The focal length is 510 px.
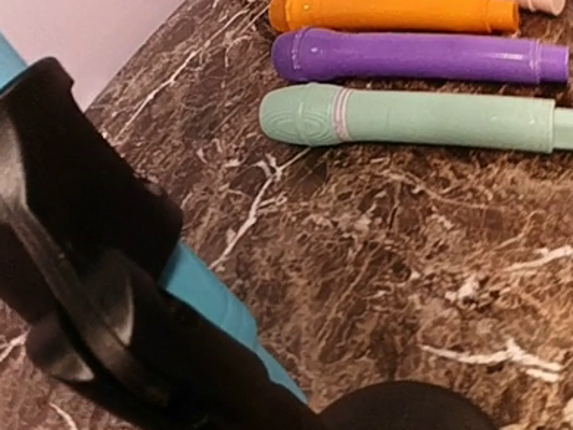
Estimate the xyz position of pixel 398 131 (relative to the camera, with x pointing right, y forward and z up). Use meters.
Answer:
(0.070, 0.310, 0.053)

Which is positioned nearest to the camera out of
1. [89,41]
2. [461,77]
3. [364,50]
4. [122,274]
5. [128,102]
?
[122,274]

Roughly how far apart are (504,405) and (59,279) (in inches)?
7.91

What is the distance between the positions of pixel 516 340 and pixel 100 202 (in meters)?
0.204

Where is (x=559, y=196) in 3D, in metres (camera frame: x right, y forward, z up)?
(0.151, 0.254, 0.013)

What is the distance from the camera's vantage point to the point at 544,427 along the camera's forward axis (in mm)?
187

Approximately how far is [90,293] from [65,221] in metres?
0.014

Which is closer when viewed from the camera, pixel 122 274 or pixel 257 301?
pixel 122 274

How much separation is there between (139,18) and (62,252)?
0.717 meters

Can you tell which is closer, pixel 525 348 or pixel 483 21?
pixel 525 348

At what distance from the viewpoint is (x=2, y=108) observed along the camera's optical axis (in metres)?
0.074

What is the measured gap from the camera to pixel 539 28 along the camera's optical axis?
346 millimetres

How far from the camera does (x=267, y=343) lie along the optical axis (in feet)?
0.921

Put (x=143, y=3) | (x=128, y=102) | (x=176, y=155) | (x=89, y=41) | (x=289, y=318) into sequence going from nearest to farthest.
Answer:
(x=289, y=318), (x=176, y=155), (x=128, y=102), (x=89, y=41), (x=143, y=3)

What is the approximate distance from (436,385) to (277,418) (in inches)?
5.65

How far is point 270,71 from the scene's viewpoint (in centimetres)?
46.4

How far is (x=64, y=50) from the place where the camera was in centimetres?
61.5

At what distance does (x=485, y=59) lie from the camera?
1.028 feet

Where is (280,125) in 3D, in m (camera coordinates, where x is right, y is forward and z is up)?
(-0.004, 0.349, 0.062)

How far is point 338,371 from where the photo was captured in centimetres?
25.0

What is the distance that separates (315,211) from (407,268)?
80 mm

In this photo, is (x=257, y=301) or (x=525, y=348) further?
(x=257, y=301)

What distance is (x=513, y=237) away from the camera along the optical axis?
0.252 metres
